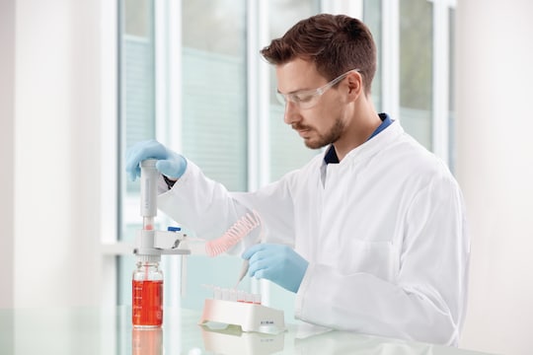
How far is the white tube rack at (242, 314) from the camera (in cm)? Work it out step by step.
Edge pixels: (202, 311), (284, 321)
True size ≈ 13.6 cm
Apparent size = √((284 - 202)² + (321 - 311)²) = 83 px
Focal length ≈ 1210 px
Distance = focal length · true size / apparent size = 1210 · 13.6 / 83 = 198.3 cm
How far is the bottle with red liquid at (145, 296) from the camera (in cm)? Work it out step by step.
Edge pixels: (147, 256), (147, 328)
True size ≈ 11.8 cm
Apparent size = 328 - 256 = 72 px
Distance = focal length · true size / apparent size = 1210 · 11.8 / 72 = 198.3 cm
